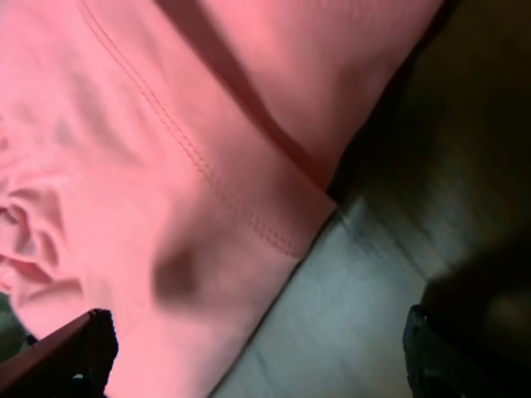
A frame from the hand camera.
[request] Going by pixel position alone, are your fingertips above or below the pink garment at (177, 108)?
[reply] below
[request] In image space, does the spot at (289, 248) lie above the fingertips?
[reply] yes
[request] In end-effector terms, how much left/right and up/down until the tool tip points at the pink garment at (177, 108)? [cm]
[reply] 1.7 cm to the left, 5.3 cm up
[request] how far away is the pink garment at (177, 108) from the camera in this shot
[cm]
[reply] 8.9 cm
